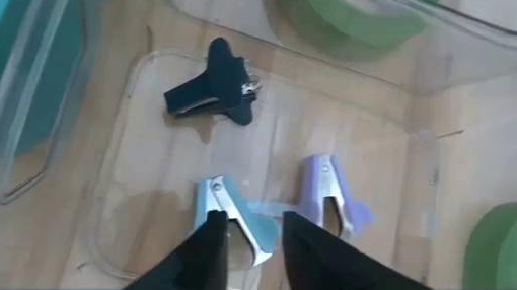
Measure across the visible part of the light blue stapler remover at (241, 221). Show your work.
Real size ~ 5.1 cm
Opposite edges: (197, 195), (275, 242)
Size in pixels = sqrt((275 - 197)**2 + (242 - 195)**2) = 91 px
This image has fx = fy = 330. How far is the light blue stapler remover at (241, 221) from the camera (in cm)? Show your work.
Distance from the camera = focal length * real size / size in pixels = 330 * 5.1 / 91 = 18.5 cm
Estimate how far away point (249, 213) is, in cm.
18.5
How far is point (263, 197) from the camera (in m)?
0.21
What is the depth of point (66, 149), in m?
0.18
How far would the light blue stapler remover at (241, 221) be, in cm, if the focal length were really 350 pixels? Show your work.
Distance from the camera = focal length * real size / size in pixels = 350 * 5.1 / 91 = 19.6 cm
